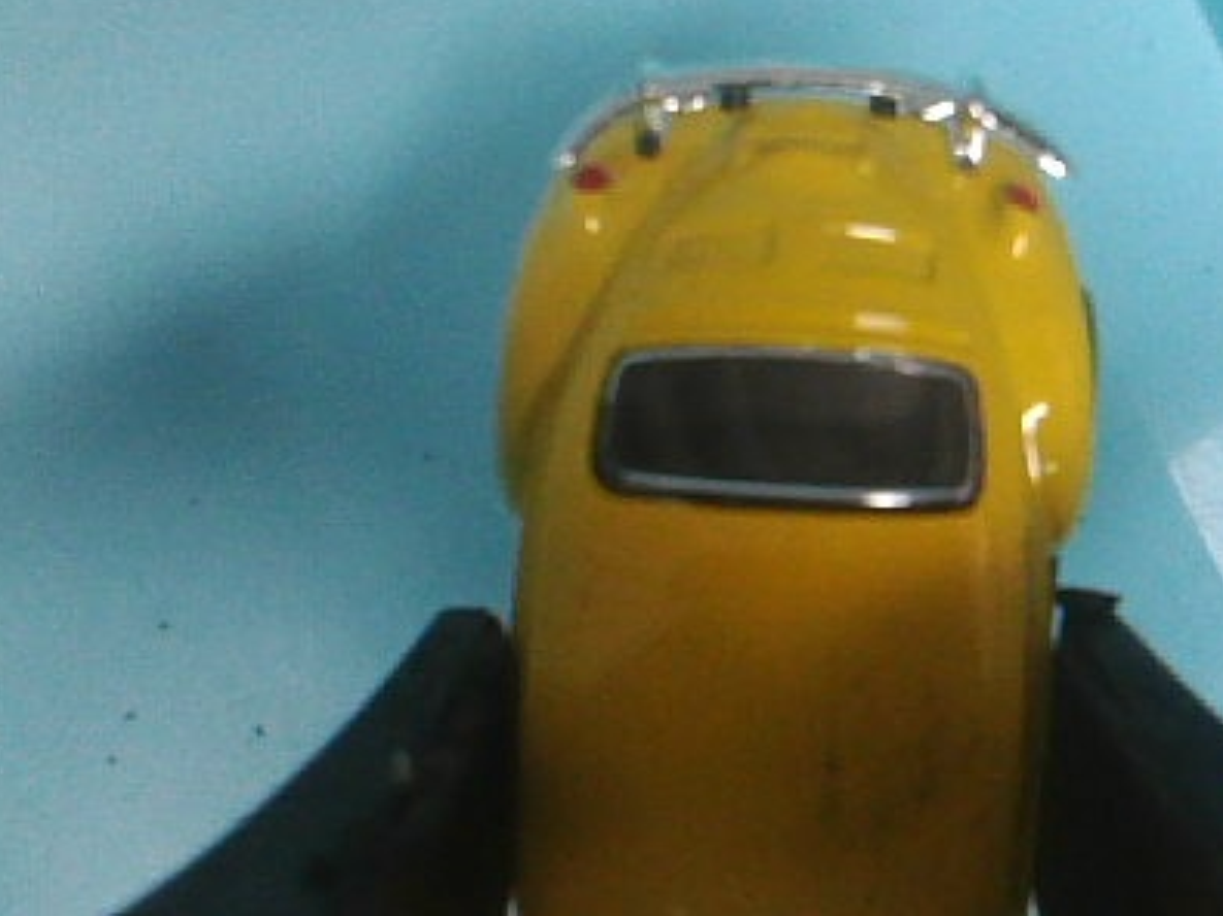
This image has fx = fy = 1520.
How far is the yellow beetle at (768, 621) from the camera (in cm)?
11.1
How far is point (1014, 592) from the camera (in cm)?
10.9
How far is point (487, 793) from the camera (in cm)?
9.9
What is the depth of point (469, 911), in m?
0.072
